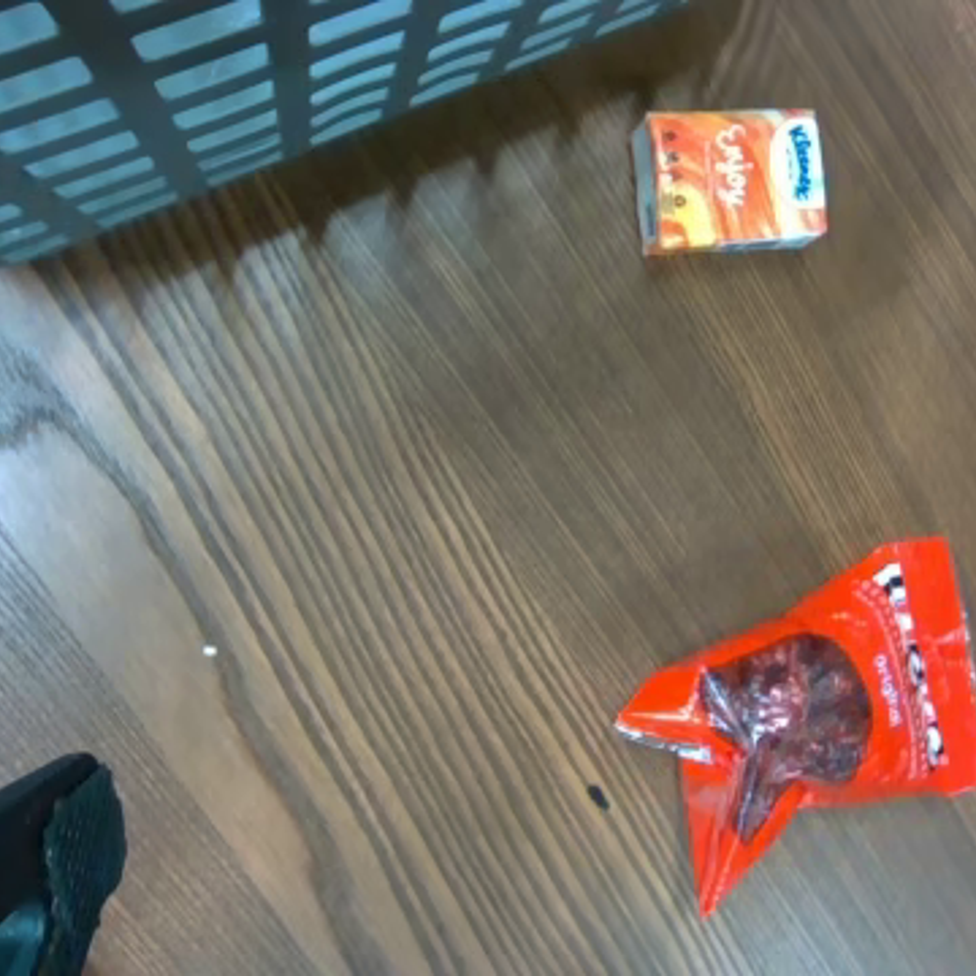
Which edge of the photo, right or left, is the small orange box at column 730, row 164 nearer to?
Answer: right
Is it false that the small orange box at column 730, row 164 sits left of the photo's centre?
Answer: yes
